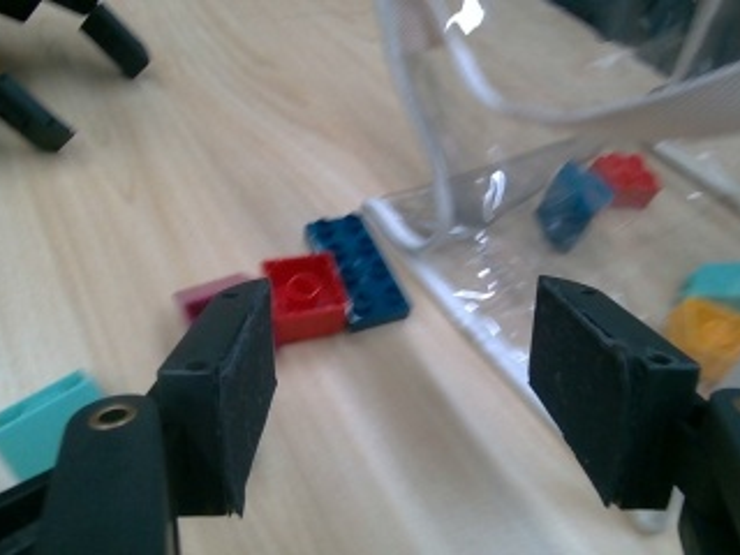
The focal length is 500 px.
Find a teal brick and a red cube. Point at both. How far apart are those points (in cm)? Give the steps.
Teal brick: pixel (26, 426), depth: about 15.6 cm
Red cube: pixel (311, 301), depth: about 21.4 cm
Difference across the image: about 9.0 cm
Depth difference = 21.4 - 15.6 = 5.8 cm
Total distance = sqrt(difference across the image^2 + depth difference^2) = sqrt(9.0^2 + 5.8^2) = 10.7 cm
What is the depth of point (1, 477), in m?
0.172
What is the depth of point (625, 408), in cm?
7.0
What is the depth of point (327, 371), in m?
0.217
